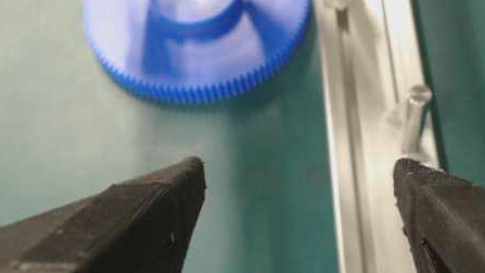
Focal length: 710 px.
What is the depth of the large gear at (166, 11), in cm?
47.5
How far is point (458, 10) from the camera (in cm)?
47.7
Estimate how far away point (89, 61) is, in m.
0.467
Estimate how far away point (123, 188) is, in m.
0.124
